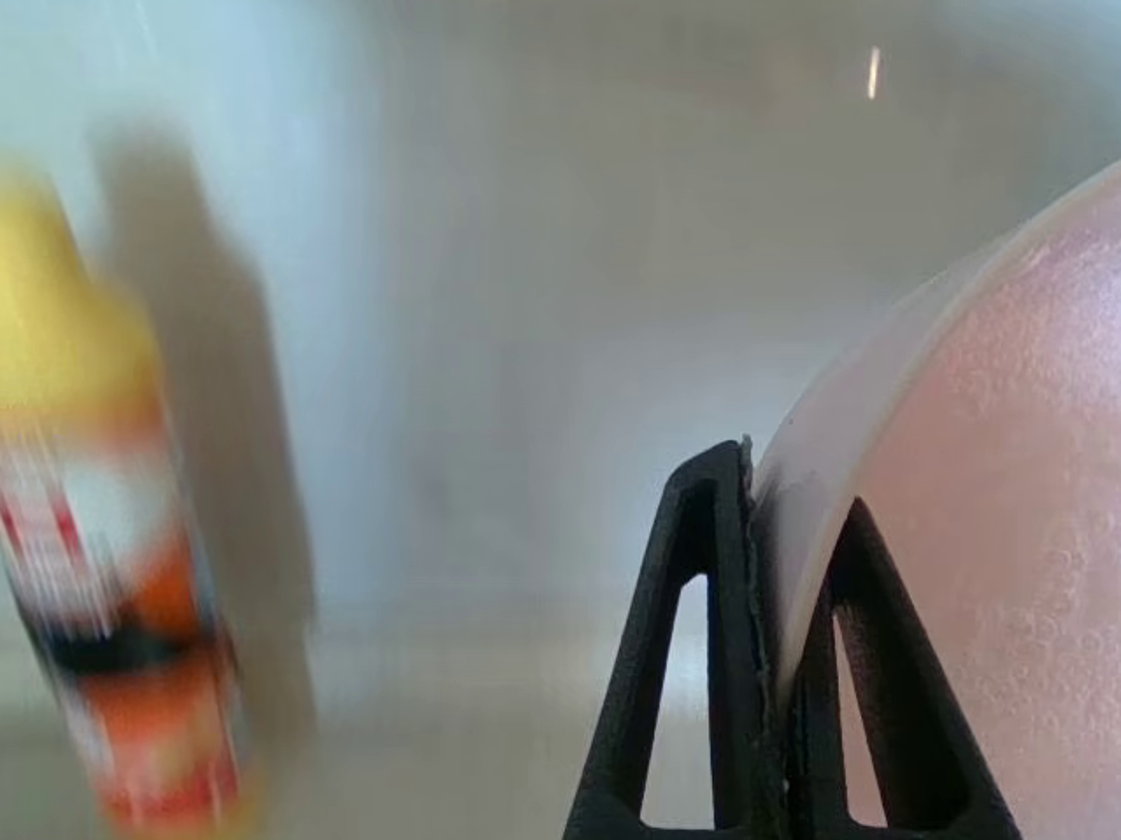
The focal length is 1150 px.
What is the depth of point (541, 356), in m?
0.428
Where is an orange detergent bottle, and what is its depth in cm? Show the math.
Position in the image: (49, 362)
Endpoints: (2, 554), (180, 490)
Apparent span = √((180 − 2)² + (554 − 490)²) = 189 px
True span ≈ 5.2 cm
Depth = focal length × true span ÷ apparent span = 1150 × 5.2 ÷ 189 = 31.6 cm
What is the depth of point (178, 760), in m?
0.393
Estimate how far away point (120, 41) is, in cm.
34.2
